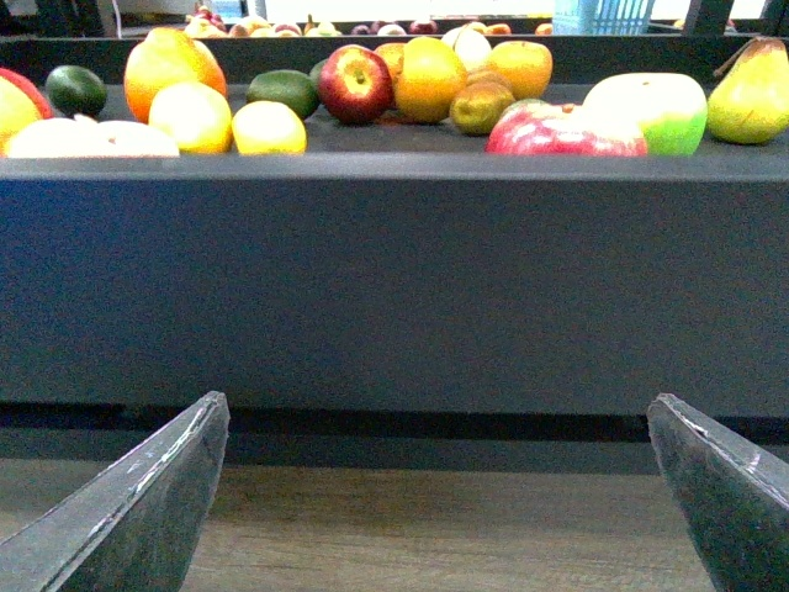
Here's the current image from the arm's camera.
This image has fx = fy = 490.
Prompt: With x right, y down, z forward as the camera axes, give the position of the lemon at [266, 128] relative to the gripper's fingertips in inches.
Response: [-4.7, -6.8, 12.9]

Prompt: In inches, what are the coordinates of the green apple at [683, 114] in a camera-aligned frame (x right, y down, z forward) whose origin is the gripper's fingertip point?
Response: [8.6, -6.7, 11.1]

